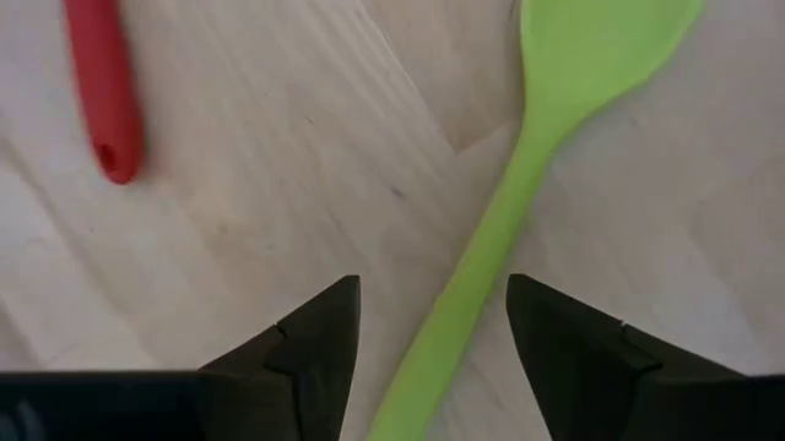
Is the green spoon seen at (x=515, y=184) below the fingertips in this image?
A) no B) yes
A
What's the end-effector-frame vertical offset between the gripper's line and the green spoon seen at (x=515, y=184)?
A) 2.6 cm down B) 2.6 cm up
B
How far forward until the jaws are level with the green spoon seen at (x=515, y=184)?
1.6 cm
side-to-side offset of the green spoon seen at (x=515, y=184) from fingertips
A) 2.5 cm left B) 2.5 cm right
B
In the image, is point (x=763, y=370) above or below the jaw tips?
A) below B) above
A
